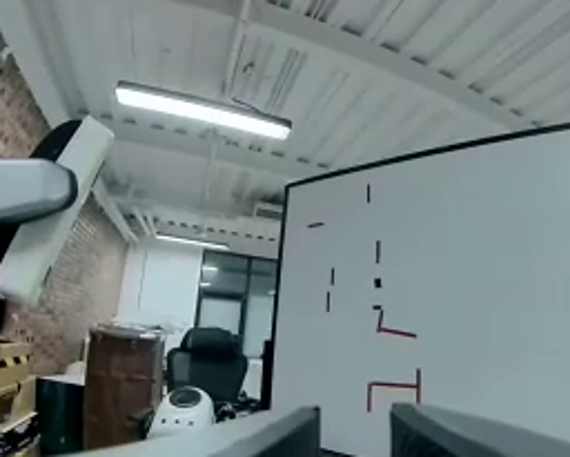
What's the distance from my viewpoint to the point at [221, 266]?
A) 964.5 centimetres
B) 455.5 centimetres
B

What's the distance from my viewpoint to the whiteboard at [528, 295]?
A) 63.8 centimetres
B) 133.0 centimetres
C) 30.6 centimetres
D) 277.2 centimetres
A

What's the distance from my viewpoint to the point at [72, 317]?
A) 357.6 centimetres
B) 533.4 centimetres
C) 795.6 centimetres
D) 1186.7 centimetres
A

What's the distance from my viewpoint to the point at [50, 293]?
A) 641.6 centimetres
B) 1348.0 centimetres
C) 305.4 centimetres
C

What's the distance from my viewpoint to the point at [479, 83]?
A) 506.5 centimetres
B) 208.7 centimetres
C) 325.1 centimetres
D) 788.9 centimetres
B

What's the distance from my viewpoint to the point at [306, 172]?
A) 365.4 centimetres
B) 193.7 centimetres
A

